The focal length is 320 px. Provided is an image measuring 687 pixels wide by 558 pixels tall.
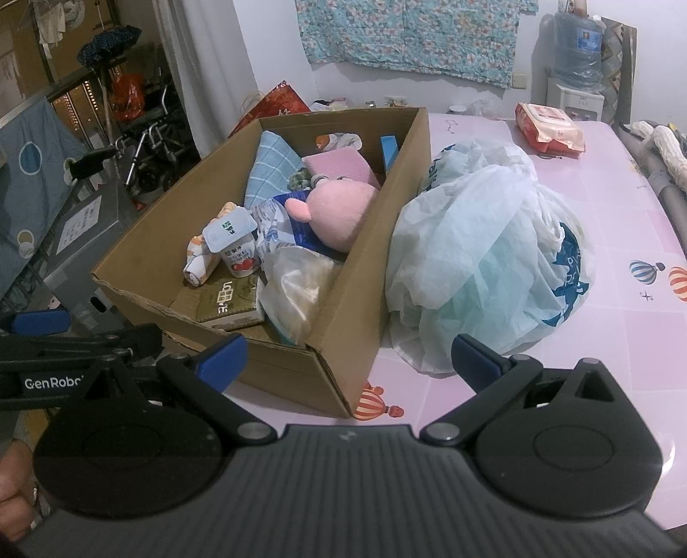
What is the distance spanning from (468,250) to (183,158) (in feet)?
5.846

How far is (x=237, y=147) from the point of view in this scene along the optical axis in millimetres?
472

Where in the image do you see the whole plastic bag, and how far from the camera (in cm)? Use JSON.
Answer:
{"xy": [490, 262], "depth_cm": 21.7}

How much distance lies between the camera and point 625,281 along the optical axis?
260mm

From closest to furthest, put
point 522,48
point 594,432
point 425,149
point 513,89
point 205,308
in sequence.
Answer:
point 594,432
point 205,308
point 425,149
point 522,48
point 513,89

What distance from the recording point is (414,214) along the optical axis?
0.843 feet

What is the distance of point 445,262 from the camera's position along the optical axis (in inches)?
8.62

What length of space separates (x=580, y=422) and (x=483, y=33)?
1788mm

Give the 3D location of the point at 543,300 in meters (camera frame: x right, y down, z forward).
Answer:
(0.153, 0.029, 0.219)

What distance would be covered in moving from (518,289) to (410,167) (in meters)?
0.166

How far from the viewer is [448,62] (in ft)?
4.610

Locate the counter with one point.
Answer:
(623, 344)

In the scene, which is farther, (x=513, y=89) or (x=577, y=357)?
(x=513, y=89)

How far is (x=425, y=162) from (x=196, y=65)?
1376mm

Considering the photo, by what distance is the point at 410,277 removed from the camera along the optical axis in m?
0.232

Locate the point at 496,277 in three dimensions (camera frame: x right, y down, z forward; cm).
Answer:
(10.7, 1.0, 21.7)

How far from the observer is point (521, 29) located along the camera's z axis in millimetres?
1123

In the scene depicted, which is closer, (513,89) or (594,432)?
(594,432)

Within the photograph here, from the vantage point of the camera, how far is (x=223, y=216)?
400 mm
